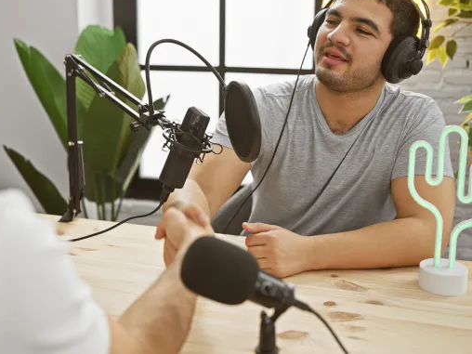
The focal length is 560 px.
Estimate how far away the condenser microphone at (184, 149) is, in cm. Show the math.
Edges: (197, 108), (169, 192)
True size parallel to the image plane: about 15.3 cm
Size in pixels = sqrt((197 - 169)^2 + (192 - 108)^2) = 89 px
Depth = focal length * true size / size in pixels = 560 * 15.3 / 89 = 96.3 cm
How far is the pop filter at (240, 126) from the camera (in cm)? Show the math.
Edges: (236, 81), (249, 162)
True size parallel to the image plane: about 13.6 cm
Size in pixels = sqrt((249 - 236)^2 + (162 - 81)^2) = 82 px
Depth = focal length * true size / size in pixels = 560 * 13.6 / 82 = 92.9 cm
